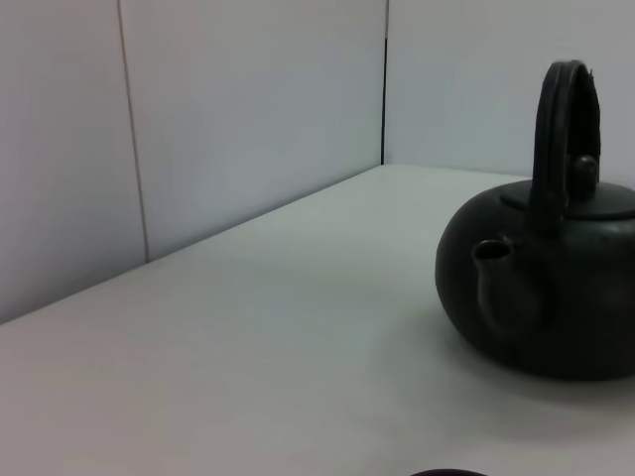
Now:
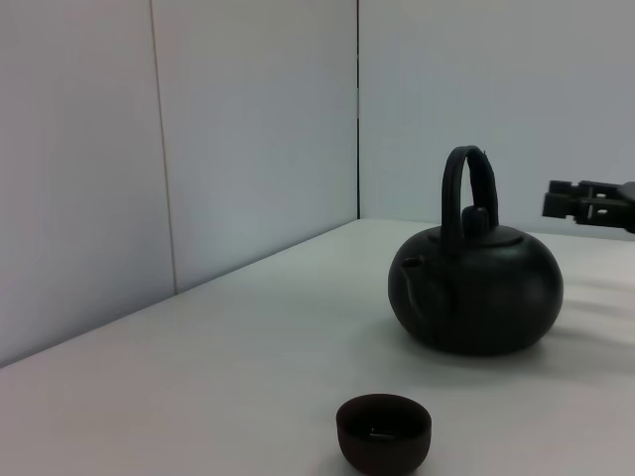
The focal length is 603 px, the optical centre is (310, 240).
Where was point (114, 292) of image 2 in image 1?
[55, 264]
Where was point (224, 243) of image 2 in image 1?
[212, 196]
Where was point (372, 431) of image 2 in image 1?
out of view
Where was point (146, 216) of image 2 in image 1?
[98, 161]
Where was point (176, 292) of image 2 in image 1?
[147, 258]
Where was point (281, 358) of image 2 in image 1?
[278, 375]
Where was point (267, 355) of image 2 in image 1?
[258, 369]
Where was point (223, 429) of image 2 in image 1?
out of view
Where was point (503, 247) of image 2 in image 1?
[624, 221]
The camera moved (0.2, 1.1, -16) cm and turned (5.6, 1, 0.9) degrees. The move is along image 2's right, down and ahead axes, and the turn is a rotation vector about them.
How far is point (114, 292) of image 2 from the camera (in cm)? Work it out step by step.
In image 1: (55, 264)
Lens distortion: small
Corrected for the turn = (55, 264) rotated by (-5.6, -1, -0.9) degrees = (41, 328)
Shift in x = 41 - 114 = -73 px
Pixels from centre = 41 - 310 = -269 px
Depth = (focal length * move right - pixels from centre * move ahead) / shift = (603 * 0.2 - (-269) * (-16)) / (-73) = (120.6 - 4304) / (-73) = -4183.4 / (-73) = 57.3 cm
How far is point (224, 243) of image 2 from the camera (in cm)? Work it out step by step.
In image 1: (212, 196)
Lens distortion: small
Corrected for the turn = (212, 196) rotated by (-5.6, -1, -0.9) degrees = (201, 257)
Shift in x = 201 - 224 = -23 px
Pixels from centre = 201 - 310 = -109 px
Depth = (focal length * move right - pixels from centre * move ahead) / shift = (603 * 0.2 - (-109) * (-16)) / (-23) = (120.6 - 1744) / (-23) = -1623.4 / (-23) = 70.6 cm
